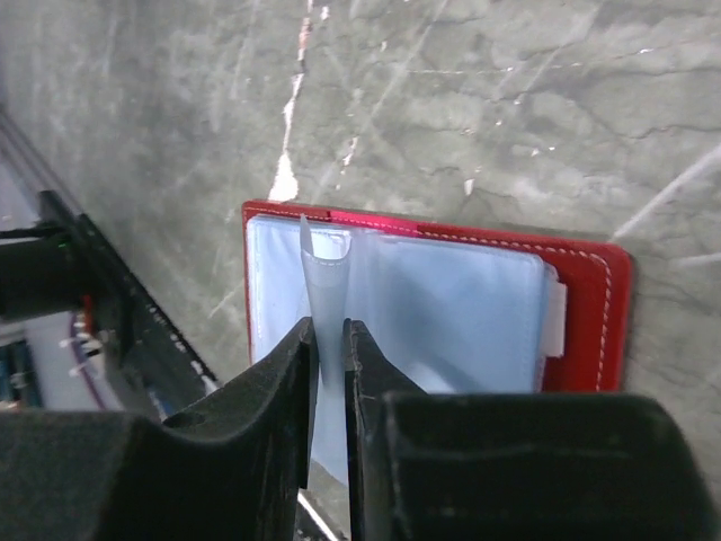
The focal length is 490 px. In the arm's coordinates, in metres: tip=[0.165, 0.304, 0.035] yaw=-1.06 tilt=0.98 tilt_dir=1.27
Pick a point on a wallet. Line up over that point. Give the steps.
Wallet: at (491, 309)
Spot straight below the gripper: (377, 315)
Offset right in the picture ≈ 0.042 m
Offset up in the picture ≈ 0.012 m
Picture right, in the arm's axes = (cos(yaw), sin(yaw)) = (cos(-1.06), sin(-1.06)) = (0.489, -0.872)
Picture up, in the arm's axes = (-sin(yaw), cos(yaw)) = (0.872, 0.489)
Move = offset right × picture right + offset up × picture up = 0.042 × (0.489, -0.872) + 0.012 × (0.872, 0.489) = (0.031, -0.031) m
Goal = tip + move = (0.165, 0.304) + (0.031, -0.031) = (0.196, 0.273) m
Distance to move = √(0.031² + (-0.031)²) = 0.044 m
Lined up to begin with (within 0.02 m)? 0.044 ≥ 0.02, so no
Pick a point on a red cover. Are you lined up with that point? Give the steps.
Red cover: at (592, 264)
Spot straight below the gripper: (377, 315)
Offset right in the picture ≈ 0.064 m
Offset up in the picture ≈ 0.027 m
Picture right, in the arm's axes = (cos(yaw), sin(yaw)) = (cos(-1.06), sin(-1.06)) = (0.489, -0.872)
Picture up, in the arm's axes = (-sin(yaw), cos(yaw)) = (0.872, 0.489)
Move = offset right × picture right + offset up × picture up = 0.064 × (0.489, -0.872) + 0.027 × (0.872, 0.489) = (0.055, -0.043) m
Goal = tip + move = (0.165, 0.304) + (0.055, -0.043) = (0.220, 0.261) m
Distance to move = √(0.055² + (-0.043)²) = 0.070 m
Lined up (within 0.02 m)? 0.070 ≥ 0.02, so no
